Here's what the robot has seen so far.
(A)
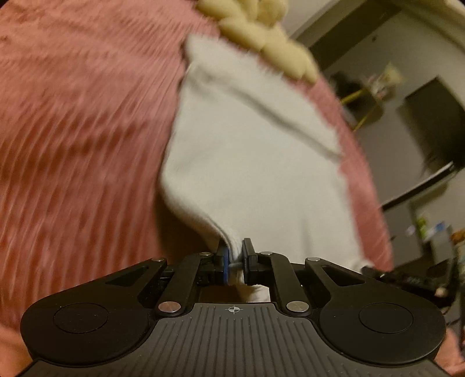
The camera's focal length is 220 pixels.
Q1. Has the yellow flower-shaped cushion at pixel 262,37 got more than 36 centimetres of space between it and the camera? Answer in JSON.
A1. {"value": true}

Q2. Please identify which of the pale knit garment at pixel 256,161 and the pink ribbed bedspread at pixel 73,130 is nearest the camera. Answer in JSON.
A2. {"value": "pink ribbed bedspread"}

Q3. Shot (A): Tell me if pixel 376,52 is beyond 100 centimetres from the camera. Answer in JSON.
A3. {"value": true}

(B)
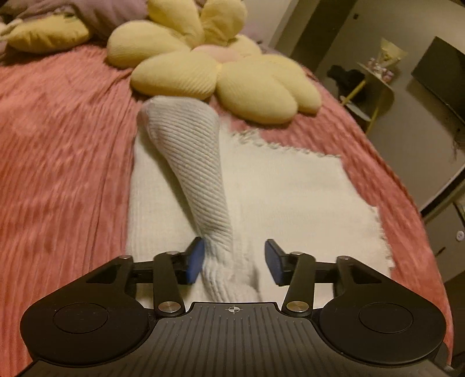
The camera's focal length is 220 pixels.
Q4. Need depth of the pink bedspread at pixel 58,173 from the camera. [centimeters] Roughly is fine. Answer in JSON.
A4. {"value_cm": 19}

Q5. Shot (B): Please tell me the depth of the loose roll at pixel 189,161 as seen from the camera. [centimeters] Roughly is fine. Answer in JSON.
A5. {"value_cm": 17}

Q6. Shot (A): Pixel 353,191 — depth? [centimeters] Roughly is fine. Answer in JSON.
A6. {"value_cm": 48}

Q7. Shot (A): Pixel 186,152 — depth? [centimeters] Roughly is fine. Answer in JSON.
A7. {"value_cm": 23}

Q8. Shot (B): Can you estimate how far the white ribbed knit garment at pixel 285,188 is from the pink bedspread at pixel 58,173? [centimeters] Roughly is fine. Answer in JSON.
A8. {"value_cm": 28}

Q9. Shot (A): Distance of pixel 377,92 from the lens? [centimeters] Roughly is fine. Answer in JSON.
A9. {"value_cm": 170}

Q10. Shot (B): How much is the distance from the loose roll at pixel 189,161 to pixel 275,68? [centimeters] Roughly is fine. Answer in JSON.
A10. {"value_cm": 42}

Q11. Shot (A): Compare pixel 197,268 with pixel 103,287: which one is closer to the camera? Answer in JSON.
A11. {"value": "pixel 103,287"}

